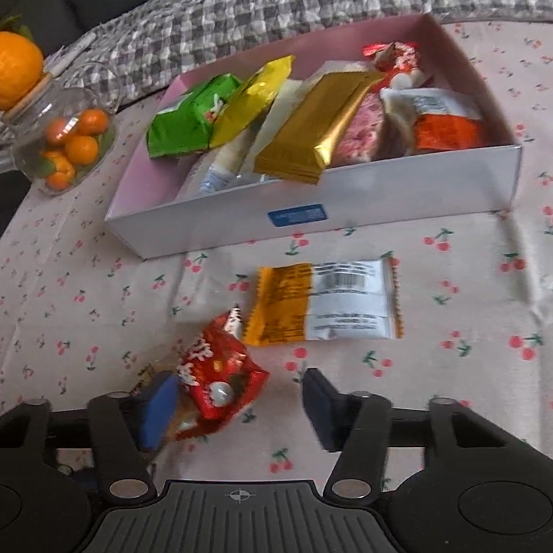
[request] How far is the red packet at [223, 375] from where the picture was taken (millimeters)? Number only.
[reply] 154
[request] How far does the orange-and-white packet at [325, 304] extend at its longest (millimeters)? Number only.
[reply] 71
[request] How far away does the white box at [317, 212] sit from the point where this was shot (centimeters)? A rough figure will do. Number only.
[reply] 20
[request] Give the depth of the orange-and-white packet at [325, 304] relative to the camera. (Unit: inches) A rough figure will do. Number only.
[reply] 7
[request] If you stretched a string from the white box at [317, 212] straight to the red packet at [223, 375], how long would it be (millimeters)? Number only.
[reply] 100
